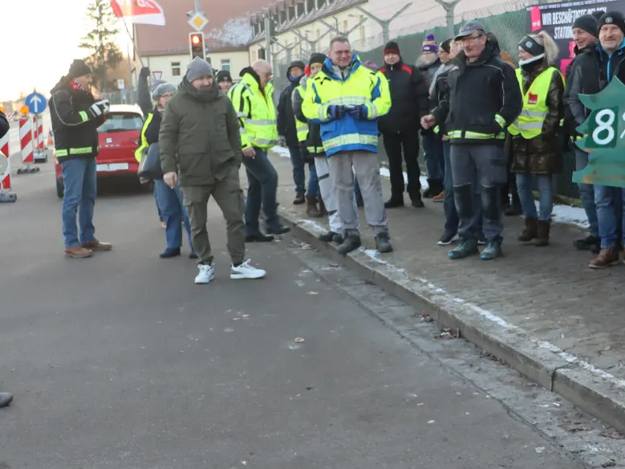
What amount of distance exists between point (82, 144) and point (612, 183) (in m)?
5.99

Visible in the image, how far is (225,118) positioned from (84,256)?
2.91 m

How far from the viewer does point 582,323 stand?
254 inches

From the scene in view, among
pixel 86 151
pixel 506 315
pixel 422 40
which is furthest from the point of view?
pixel 422 40

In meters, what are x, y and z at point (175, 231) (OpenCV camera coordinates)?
(-1.41, -0.03, 11.24)

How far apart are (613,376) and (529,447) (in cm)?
81

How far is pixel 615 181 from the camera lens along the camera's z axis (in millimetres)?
7803

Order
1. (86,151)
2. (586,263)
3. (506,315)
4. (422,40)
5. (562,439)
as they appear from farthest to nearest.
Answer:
(422,40) > (86,151) > (586,263) > (506,315) > (562,439)

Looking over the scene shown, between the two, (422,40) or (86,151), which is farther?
(422,40)

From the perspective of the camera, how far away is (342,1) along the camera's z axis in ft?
170

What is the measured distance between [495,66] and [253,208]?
12.8 ft

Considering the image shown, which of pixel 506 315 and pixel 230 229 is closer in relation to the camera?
pixel 506 315

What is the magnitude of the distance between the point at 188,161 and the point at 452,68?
2.49 metres

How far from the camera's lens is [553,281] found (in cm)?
781

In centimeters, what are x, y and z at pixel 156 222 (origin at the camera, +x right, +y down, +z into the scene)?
(-207, -17, 1452)

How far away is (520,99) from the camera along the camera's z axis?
8.79 meters

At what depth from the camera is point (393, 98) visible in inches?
505

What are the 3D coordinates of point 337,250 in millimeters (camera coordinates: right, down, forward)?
(249, 162, 10437)

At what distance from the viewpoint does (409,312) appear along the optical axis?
787 centimetres

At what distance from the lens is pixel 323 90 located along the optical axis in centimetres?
971

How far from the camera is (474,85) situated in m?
8.87

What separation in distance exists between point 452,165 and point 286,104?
508 centimetres

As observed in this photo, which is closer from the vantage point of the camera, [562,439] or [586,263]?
[562,439]
